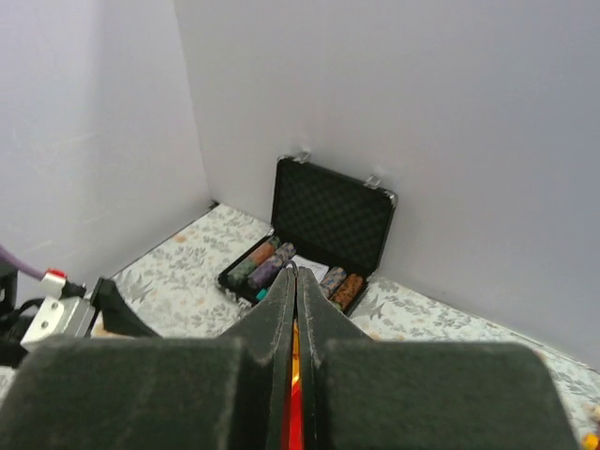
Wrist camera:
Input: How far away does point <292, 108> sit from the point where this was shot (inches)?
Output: About 32 inches.
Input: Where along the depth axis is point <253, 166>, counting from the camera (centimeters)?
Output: About 99 centimeters.
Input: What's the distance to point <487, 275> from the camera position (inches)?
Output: About 30 inches.
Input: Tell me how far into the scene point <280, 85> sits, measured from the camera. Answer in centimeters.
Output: About 80 centimeters.
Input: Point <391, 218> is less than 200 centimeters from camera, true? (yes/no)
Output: Yes.
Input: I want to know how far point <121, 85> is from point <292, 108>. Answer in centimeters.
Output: About 38 centimeters.
